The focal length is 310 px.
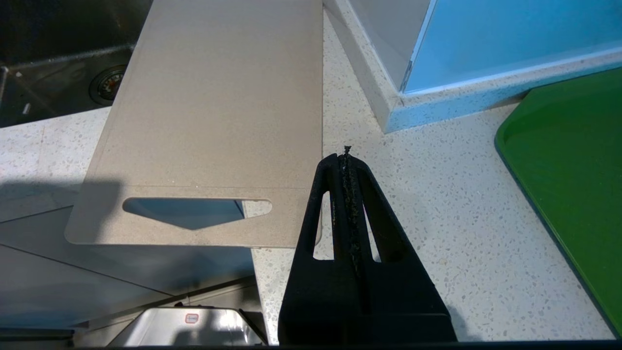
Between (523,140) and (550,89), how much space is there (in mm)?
67

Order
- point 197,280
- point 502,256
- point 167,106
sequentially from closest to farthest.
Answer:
point 502,256 < point 167,106 < point 197,280

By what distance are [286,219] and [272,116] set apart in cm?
12.7

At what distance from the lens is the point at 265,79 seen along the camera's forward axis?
1.267 feet

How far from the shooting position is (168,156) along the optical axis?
340mm

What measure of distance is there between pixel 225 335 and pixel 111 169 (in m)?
0.636

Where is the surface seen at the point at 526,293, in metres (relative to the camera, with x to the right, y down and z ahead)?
(0.187, 0.103, 0.268)

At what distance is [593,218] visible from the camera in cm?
30.1

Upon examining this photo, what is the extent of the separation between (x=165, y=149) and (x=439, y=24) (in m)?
0.298

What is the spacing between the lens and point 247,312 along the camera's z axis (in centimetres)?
90.2

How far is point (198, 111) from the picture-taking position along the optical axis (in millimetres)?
367

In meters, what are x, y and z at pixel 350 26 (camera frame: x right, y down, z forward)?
(0.044, -0.177, 0.364)

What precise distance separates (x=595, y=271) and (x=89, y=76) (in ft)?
3.004

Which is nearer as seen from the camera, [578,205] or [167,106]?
[578,205]

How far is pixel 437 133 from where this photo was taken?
35.2 cm

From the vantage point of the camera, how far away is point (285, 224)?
30.2 centimetres

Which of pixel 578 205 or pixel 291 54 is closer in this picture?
pixel 578 205

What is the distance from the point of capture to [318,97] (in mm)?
374

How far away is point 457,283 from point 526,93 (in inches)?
9.49

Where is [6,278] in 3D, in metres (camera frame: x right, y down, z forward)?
(-0.532, 0.178, 0.530)

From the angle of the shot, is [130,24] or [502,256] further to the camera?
[130,24]

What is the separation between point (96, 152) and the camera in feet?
1.129

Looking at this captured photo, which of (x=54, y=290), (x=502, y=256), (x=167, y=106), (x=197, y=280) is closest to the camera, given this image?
(x=502, y=256)
